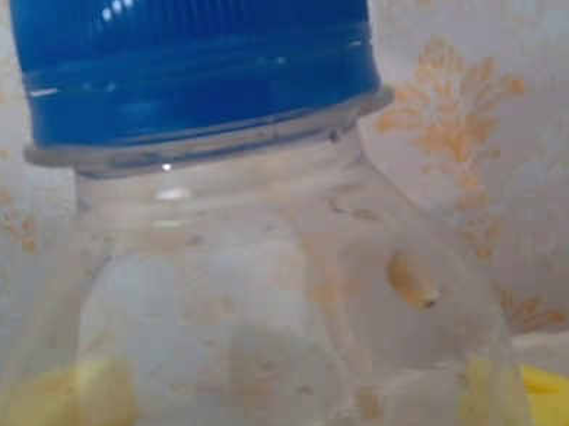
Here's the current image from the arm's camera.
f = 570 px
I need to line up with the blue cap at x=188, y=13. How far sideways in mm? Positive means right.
-14
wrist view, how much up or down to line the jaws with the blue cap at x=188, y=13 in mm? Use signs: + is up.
59
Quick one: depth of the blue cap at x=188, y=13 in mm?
70
